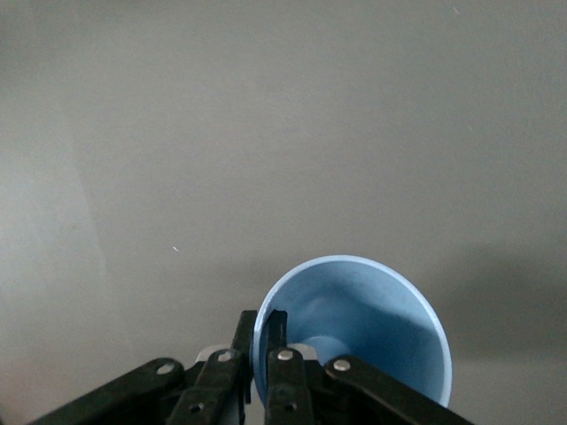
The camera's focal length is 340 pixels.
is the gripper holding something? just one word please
yes
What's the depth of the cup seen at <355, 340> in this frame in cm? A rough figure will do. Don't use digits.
twenty centimetres
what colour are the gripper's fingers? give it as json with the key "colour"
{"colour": "black"}
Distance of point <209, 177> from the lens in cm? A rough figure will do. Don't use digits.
thirty-eight centimetres
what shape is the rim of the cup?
round, like a circle
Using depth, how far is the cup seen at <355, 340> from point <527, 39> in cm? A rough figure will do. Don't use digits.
twenty-four centimetres
